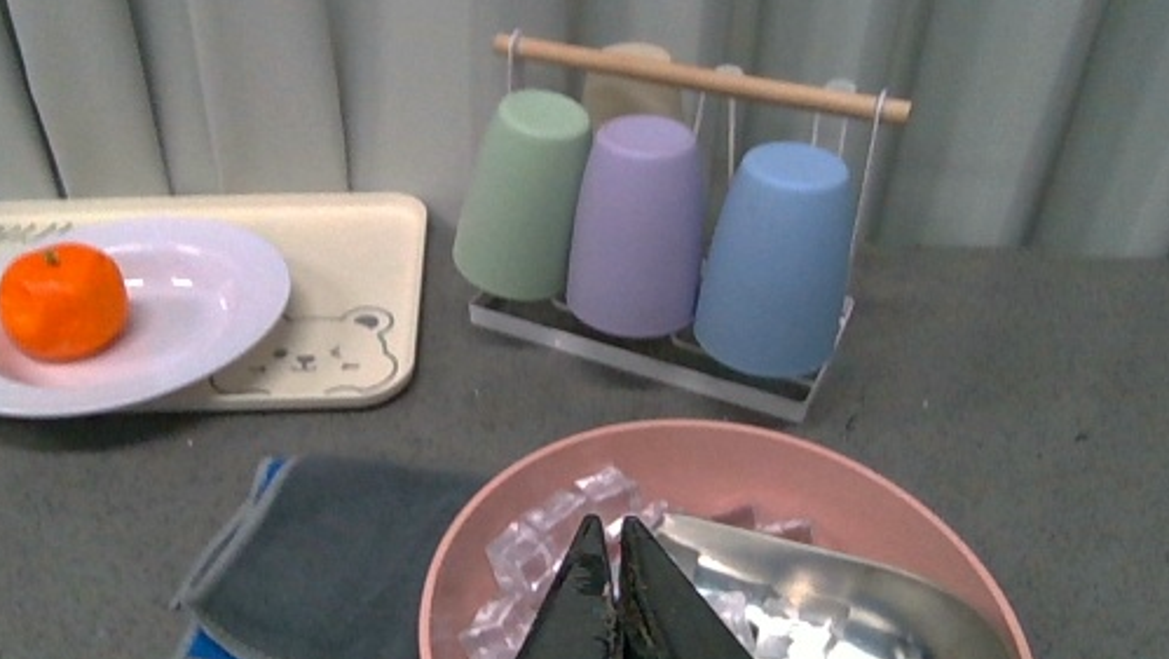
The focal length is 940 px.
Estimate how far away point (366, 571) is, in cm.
43.8
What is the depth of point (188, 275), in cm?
66.5
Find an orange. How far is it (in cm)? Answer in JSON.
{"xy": [64, 296], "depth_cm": 56.3}
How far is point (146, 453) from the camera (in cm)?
53.2
